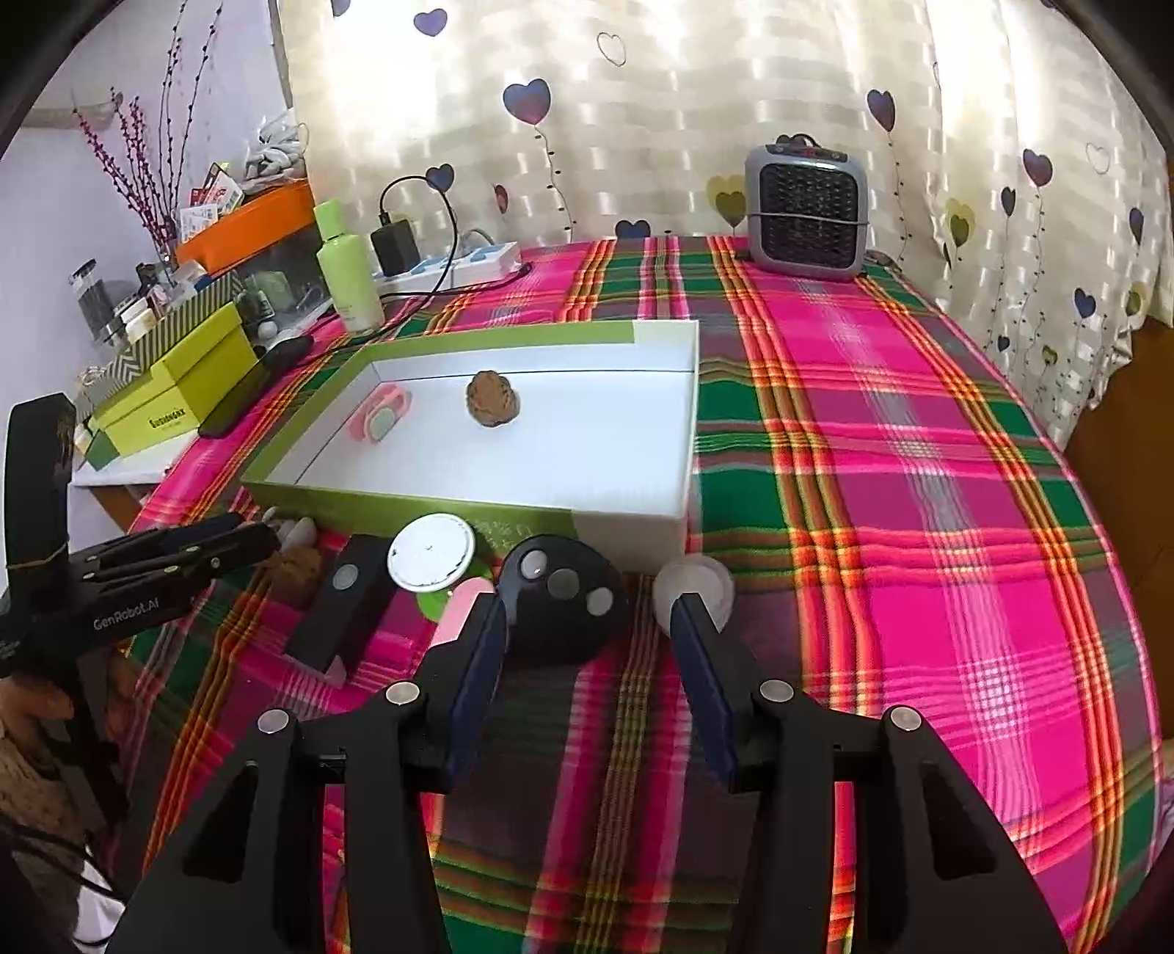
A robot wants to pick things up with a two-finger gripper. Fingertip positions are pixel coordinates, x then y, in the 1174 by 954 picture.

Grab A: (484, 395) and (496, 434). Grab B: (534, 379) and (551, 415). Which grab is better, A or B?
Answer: A

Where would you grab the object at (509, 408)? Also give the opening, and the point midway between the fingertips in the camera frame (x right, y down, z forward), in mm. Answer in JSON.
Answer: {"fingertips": [[458, 436], [532, 394]], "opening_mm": 50, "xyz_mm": [-50, -44, 250]}

